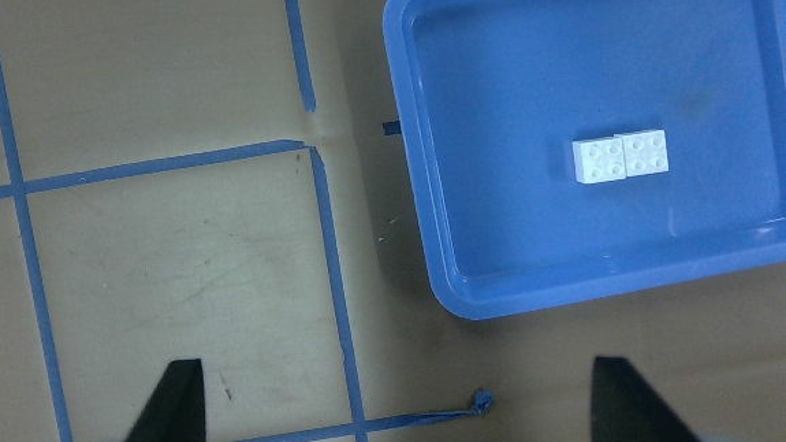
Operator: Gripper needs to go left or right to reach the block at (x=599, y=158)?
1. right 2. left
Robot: 1
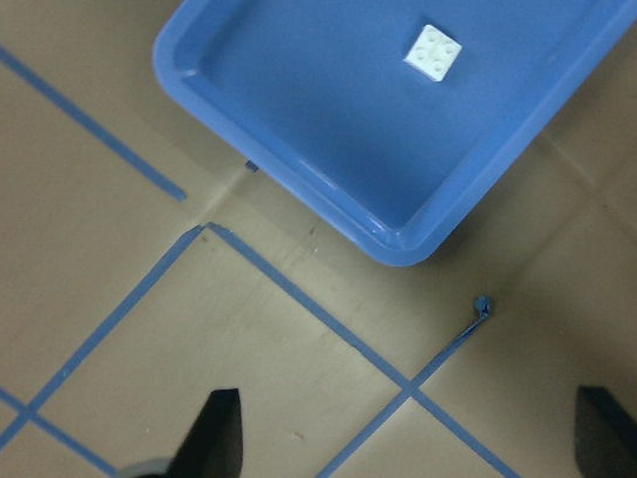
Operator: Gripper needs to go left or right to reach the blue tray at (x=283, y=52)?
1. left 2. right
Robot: 1
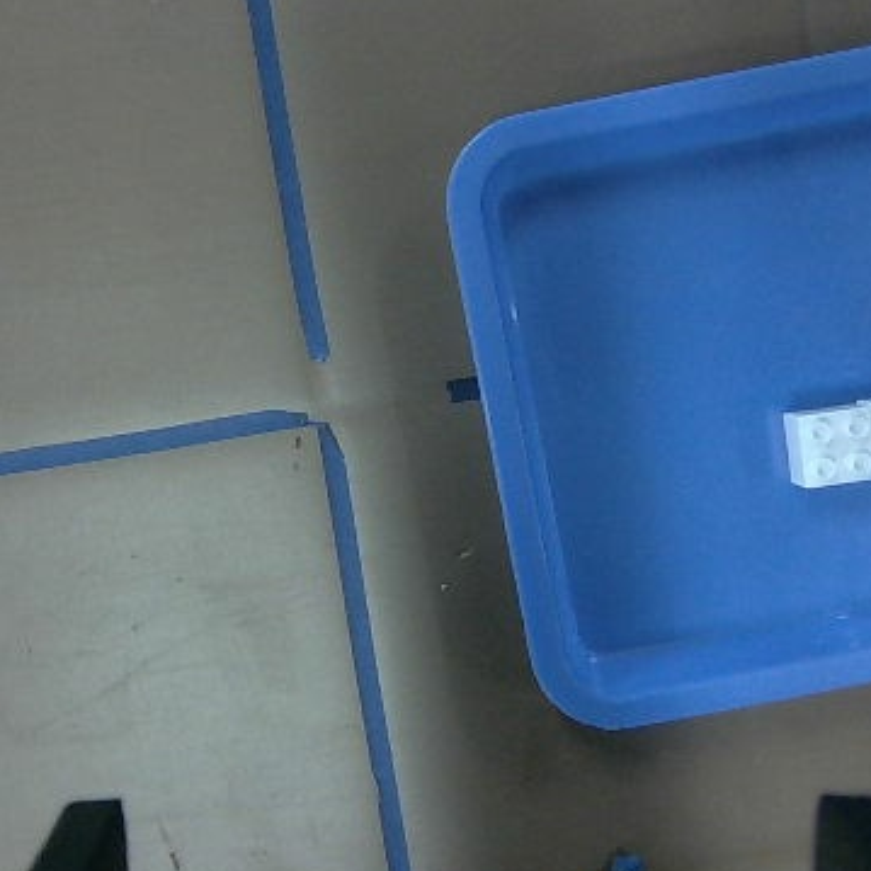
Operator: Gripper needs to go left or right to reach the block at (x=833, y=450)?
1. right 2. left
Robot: 1
